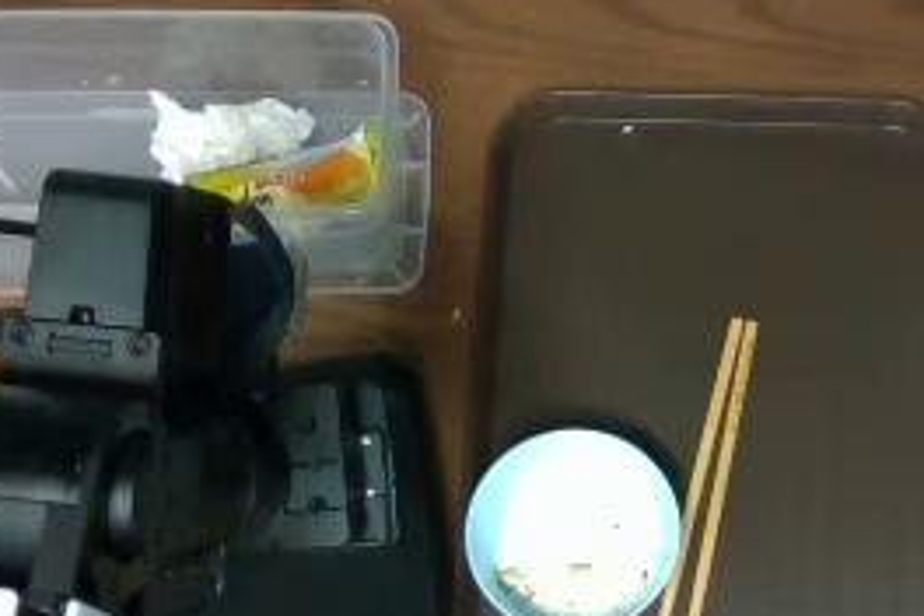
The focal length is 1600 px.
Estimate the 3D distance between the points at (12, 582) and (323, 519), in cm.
19.1
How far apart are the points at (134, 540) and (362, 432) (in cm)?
18.9
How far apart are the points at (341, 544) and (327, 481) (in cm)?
2.5
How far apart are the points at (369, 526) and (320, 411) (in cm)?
5.2
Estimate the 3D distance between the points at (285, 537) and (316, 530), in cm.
1.3
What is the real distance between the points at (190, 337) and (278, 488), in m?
0.098
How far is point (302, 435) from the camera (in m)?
0.619
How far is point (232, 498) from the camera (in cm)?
57.1
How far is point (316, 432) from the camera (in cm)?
61.8
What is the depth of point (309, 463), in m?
0.618
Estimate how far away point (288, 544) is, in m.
0.620
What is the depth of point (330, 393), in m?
0.617
